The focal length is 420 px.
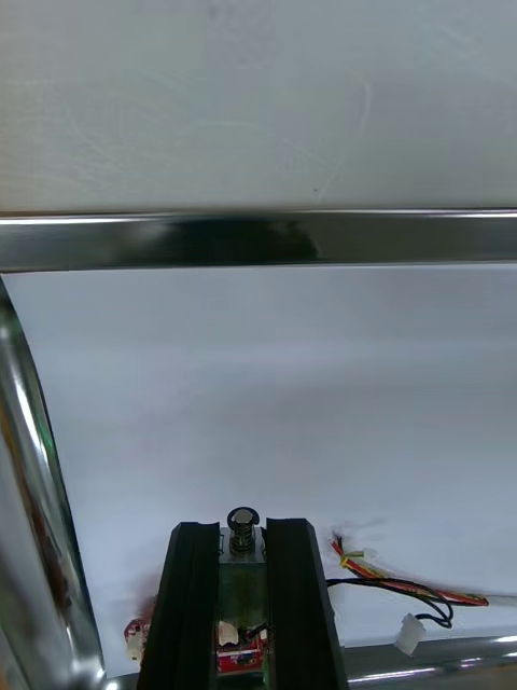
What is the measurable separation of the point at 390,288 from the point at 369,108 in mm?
50

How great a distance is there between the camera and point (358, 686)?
0.216 m

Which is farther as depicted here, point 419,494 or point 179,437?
point 419,494

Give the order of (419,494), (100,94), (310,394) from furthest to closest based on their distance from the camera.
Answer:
(419,494)
(310,394)
(100,94)

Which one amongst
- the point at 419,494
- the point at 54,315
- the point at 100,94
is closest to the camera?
the point at 100,94

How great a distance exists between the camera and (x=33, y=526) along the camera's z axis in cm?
14.8

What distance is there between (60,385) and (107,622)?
0.128 m

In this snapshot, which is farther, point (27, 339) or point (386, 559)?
point (386, 559)

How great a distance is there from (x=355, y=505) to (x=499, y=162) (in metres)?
0.132

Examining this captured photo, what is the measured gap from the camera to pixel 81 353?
0.423ft

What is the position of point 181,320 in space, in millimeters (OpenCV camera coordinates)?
(-20, -4, 128)

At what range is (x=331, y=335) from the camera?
13.5 centimetres

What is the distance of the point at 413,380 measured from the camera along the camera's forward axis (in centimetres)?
14.6

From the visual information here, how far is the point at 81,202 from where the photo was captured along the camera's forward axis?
0.112 metres

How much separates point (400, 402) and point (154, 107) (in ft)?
0.394

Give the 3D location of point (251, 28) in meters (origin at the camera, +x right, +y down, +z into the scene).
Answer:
(0.001, -0.072, 0.098)

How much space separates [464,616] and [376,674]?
5.5 cm

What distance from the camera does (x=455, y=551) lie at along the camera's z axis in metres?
0.191

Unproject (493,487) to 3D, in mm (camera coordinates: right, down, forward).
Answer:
(102, 64, 174)

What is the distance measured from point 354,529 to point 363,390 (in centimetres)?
7.1

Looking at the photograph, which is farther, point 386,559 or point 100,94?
point 386,559

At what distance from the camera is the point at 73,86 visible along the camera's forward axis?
0.100 m

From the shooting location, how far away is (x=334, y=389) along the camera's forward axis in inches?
5.67
